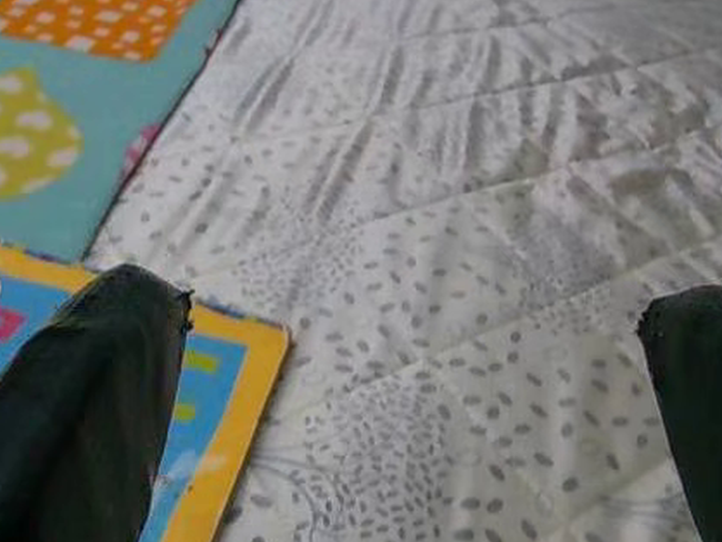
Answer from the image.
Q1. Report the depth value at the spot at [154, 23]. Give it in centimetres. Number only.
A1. 51.3

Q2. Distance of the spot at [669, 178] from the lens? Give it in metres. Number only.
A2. 0.485

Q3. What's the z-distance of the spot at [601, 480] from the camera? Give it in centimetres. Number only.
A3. 29.5

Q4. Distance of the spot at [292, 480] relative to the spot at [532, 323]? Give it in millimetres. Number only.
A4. 152

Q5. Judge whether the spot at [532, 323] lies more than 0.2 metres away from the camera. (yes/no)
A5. yes

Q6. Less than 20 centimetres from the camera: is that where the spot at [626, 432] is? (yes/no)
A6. no

